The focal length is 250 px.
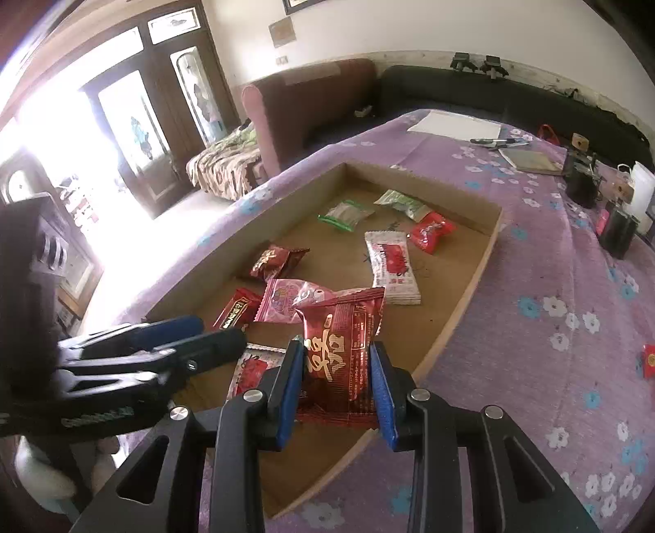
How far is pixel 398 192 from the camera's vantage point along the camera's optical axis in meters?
0.26

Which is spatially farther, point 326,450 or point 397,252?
point 397,252

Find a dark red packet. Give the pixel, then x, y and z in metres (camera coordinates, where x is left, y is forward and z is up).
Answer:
(346, 349), at (-0.006, 0.115, -0.031)

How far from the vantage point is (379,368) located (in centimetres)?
9.7

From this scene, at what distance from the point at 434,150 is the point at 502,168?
0.12 metres

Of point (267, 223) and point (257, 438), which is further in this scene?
point (267, 223)

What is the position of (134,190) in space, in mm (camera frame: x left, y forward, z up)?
(2233, 2019, 1020)

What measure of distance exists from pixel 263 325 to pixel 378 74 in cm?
194.0

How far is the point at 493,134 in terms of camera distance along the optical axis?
39.5 centimetres

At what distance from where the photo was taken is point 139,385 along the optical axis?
0.07m

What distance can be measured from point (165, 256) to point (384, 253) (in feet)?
6.80

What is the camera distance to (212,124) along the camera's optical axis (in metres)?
2.38

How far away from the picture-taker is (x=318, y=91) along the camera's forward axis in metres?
1.12

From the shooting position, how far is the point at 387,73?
1175mm

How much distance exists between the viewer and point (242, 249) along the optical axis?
0.810 feet

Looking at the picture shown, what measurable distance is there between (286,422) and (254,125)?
57.08 inches

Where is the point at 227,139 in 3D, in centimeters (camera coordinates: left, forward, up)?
(109.1, 211.6, 146.2)
